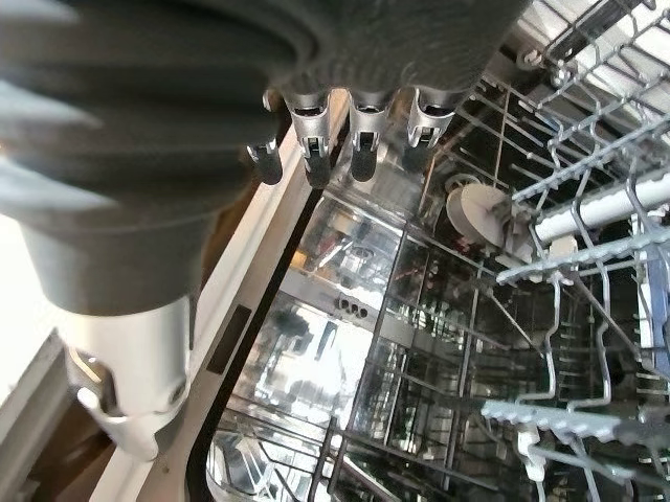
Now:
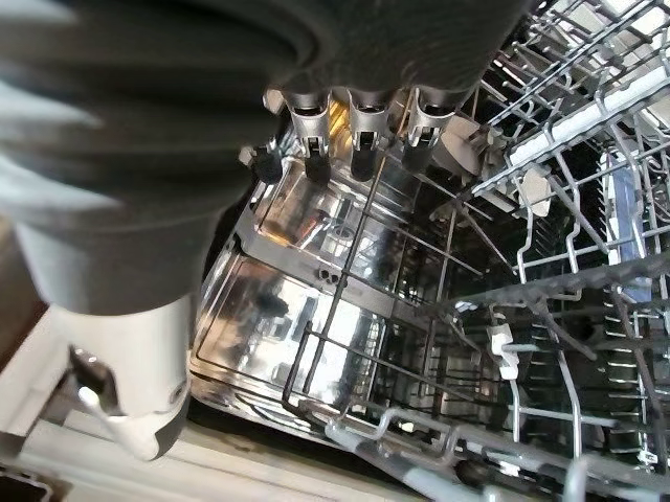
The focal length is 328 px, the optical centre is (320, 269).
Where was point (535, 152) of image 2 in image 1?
[561, 227]
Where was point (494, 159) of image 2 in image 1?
[519, 229]
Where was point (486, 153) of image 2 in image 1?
[510, 223]
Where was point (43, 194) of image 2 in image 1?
on the gripper
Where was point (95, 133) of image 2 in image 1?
on the gripper
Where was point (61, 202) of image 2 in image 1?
on the gripper
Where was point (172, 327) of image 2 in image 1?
on the gripper
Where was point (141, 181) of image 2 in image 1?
on the gripper
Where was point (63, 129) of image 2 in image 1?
on the gripper
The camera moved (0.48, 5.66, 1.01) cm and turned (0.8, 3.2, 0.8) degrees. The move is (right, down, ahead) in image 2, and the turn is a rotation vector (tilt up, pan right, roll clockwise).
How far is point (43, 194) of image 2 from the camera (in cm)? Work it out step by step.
Same point in image 1: it moves with the camera, so can't triangulate
Estimated depth: about 4.4 cm
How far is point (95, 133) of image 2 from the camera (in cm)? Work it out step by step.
Same point in image 1: it moves with the camera, so can't triangulate
Estimated depth: about 4.2 cm
